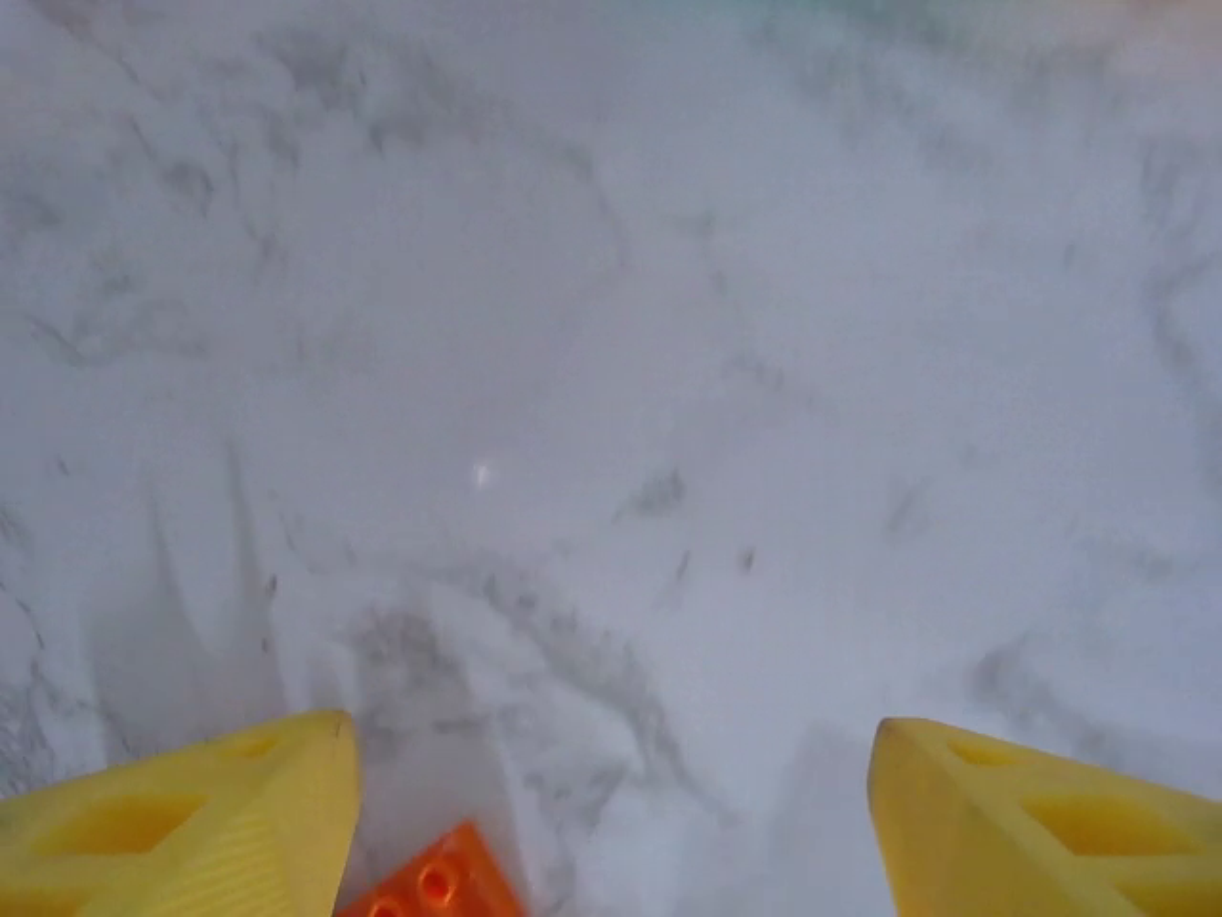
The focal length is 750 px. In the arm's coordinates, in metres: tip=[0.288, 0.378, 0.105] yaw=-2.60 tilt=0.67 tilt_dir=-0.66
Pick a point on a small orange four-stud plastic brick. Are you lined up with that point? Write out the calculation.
Small orange four-stud plastic brick: pixel (451, 879)
Going straight down, the gripper lands at: (721, 684)
Offset right in the image: about -0.062 m
Offset up in the image: about -0.045 m
Image right, in the arm's axes = (cos(yaw), sin(yaw)) = (cos(-2.60), sin(-2.60)) = (-0.857, -0.516)
Image up, in the arm's axes = (-sin(yaw), cos(yaw)) = (0.516, -0.857)
Move = offset right * image right + offset up * image up = -0.062 * (-0.857, -0.516) + (-0.045) * (0.516, -0.857) = (0.030, 0.071) m
New position = tip + move = (0.288, 0.378) + (0.030, 0.071) = (0.318, 0.449) m
Length of the move = sqrt(0.030^2 + 0.071^2) = 0.077 m
Lined up (within 0.02 m)? 0.077 >= 0.02, so no
